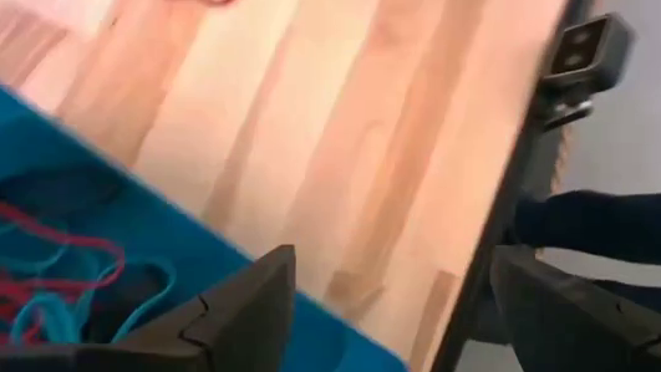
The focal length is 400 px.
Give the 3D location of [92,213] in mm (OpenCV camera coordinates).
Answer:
(-126, 15, 222)

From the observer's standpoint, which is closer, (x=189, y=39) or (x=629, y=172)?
(x=189, y=39)

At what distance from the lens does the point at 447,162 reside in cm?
28.5

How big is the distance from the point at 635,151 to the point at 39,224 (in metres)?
1.852

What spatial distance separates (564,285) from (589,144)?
5.341ft

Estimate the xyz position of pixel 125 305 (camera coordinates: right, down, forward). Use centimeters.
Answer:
(-10.7, 6.3, 21.7)

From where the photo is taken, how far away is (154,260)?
0.745 feet

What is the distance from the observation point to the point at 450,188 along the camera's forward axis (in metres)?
0.286

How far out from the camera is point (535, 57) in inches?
12.03

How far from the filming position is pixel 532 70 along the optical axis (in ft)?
0.999

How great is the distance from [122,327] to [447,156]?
0.224 metres

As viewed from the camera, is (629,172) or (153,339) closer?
(153,339)

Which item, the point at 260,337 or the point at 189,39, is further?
the point at 189,39

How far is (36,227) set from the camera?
21.0cm

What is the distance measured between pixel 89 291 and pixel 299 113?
0.150 metres

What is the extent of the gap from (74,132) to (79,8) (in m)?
0.066

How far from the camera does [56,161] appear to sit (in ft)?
0.713

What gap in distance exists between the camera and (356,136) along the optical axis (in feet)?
0.872

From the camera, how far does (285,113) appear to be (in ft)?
0.830

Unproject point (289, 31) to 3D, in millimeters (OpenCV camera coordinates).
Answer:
(-25, -95, 253)

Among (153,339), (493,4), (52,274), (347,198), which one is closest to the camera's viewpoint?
(153,339)

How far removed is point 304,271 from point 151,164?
0.109 metres

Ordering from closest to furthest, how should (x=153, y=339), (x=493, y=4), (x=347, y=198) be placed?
(x=153, y=339), (x=347, y=198), (x=493, y=4)
